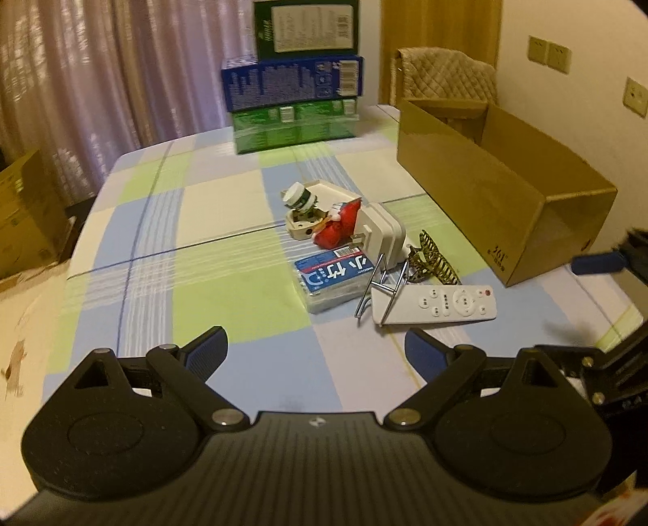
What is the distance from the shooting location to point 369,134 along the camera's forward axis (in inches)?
25.63

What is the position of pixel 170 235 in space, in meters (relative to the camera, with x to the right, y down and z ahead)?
(-0.220, -0.033, 0.416)

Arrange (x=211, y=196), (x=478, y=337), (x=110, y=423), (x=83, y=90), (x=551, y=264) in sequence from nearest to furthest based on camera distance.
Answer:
1. (x=110, y=423)
2. (x=478, y=337)
3. (x=551, y=264)
4. (x=211, y=196)
5. (x=83, y=90)

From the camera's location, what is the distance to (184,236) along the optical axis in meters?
0.413

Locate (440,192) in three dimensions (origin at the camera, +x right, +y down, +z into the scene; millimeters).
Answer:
(187, -99, 427)

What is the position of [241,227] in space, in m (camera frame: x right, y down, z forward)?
(-0.108, -0.043, 0.422)

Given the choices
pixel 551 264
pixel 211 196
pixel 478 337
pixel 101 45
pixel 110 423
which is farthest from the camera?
pixel 101 45

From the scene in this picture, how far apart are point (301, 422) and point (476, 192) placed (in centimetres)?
36.7

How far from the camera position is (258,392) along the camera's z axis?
0.250 m

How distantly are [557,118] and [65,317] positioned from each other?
128.8 centimetres

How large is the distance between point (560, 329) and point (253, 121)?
0.615 meters

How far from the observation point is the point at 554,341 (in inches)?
10.19

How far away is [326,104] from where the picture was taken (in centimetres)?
56.3

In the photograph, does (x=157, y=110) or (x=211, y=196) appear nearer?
(x=211, y=196)

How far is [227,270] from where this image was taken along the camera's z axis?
14.28 inches

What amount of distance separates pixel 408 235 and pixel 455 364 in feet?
1.096

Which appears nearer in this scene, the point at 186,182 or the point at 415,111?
the point at 415,111

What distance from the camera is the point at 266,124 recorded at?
1.829 feet

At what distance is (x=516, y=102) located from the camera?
80.0cm

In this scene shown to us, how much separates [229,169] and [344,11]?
38.9 cm

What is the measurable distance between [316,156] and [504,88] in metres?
0.843

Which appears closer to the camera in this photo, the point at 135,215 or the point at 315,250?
the point at 315,250

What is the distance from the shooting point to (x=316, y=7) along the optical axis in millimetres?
415
